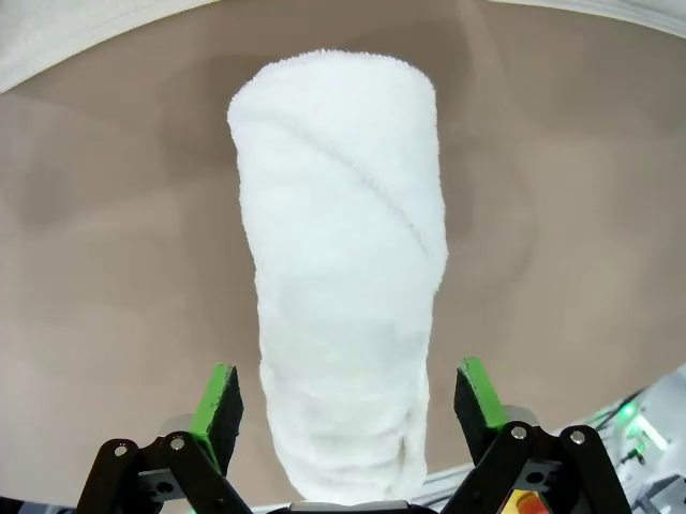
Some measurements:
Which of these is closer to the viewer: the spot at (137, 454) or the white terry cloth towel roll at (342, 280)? spot at (137, 454)
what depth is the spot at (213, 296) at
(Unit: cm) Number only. 20.3
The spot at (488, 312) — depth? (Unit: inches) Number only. 8.8
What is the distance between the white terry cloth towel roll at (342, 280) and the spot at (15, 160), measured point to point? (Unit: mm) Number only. 211
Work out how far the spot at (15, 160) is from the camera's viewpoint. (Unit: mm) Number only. 169
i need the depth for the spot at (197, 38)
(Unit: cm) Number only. 16.9
